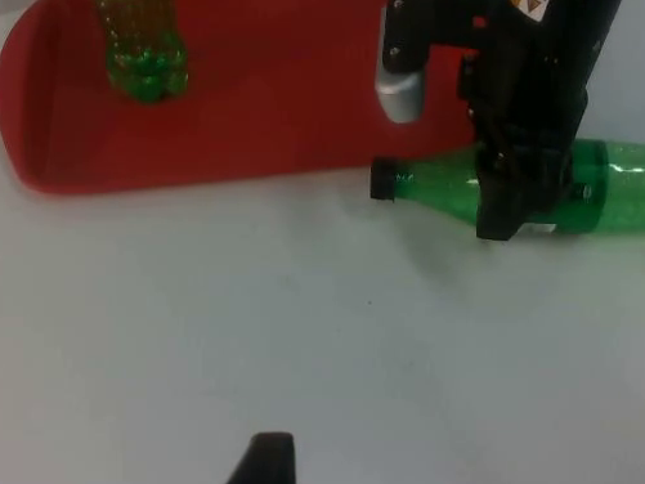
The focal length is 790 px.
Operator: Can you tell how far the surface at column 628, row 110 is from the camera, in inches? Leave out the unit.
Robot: 24.2
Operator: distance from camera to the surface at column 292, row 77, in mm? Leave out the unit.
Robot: 634
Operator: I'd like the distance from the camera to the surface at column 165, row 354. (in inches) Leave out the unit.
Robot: 18.2
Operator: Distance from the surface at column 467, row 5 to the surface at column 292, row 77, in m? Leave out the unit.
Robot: 0.233
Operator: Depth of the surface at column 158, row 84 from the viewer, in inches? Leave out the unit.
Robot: 23.7
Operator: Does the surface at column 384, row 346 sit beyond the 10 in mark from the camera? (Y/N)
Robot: Y
